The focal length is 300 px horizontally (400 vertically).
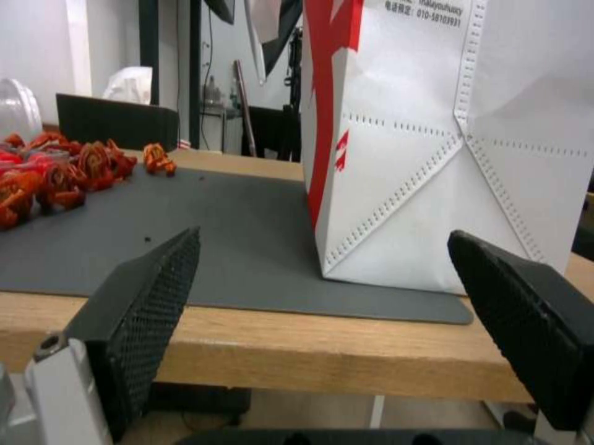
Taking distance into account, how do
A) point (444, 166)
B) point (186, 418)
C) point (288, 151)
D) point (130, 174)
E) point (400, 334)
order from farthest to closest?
point (288, 151)
point (186, 418)
point (130, 174)
point (444, 166)
point (400, 334)

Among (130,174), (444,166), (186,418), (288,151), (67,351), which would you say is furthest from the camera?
(288,151)

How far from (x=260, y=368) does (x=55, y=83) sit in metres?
0.849

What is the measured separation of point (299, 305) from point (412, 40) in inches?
6.38

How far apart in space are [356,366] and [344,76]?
0.148 meters

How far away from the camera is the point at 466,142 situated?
225 millimetres

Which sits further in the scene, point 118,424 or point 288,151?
point 288,151

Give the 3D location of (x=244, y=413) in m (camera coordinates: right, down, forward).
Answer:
(-0.200, 0.549, 1.138)

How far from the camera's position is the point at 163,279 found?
0.091m

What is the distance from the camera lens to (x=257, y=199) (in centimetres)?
43.6

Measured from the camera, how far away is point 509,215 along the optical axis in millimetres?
234

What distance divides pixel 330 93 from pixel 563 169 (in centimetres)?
18.4

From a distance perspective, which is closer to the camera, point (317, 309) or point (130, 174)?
point (317, 309)

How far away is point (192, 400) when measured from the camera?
44.19 inches

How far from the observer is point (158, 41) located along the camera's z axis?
0.929m

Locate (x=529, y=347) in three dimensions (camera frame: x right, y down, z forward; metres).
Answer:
(0.065, 0.026, 0.082)

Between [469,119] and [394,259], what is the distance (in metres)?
0.097

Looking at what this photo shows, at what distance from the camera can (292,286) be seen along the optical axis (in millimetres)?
233

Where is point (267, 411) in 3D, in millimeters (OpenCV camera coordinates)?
(-114, 554, 1156)

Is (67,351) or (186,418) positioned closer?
(67,351)

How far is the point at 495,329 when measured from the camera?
0.096 metres

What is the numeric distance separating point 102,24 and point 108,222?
0.727 m

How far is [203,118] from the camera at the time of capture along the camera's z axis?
183.7 centimetres
